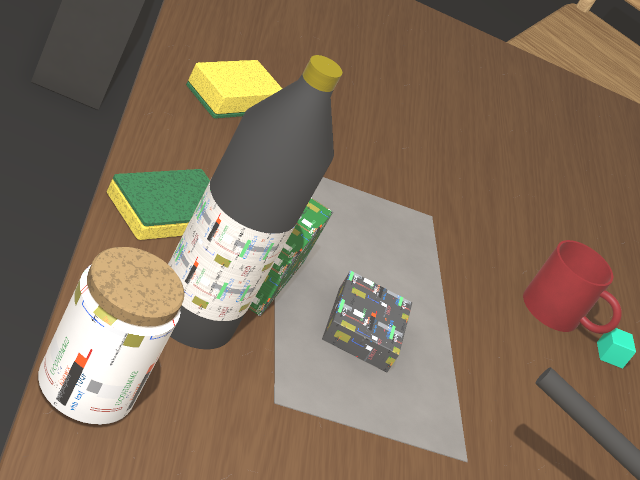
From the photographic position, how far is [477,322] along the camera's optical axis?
1521 millimetres

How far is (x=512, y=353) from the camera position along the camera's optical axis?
1506 mm

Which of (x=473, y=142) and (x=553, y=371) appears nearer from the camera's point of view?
(x=553, y=371)

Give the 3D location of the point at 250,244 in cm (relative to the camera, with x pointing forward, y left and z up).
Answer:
(120.7, 6.2, -0.4)

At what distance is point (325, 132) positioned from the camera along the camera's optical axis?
116.4 centimetres

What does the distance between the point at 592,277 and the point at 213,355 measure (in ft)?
1.747

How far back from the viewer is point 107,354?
1.098m

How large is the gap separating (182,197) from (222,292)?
7.83 inches

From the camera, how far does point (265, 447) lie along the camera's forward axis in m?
1.228

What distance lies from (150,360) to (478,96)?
3.116 feet

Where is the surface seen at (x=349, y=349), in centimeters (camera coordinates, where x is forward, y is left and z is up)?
(137.5, -3.0, -11.2)

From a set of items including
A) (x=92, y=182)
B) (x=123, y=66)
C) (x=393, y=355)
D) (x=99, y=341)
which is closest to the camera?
(x=99, y=341)

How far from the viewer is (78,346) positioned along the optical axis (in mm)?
1106

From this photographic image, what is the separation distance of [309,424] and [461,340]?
27.2 cm

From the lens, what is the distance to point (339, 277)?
4.817 feet

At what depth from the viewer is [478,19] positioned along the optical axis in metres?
3.693

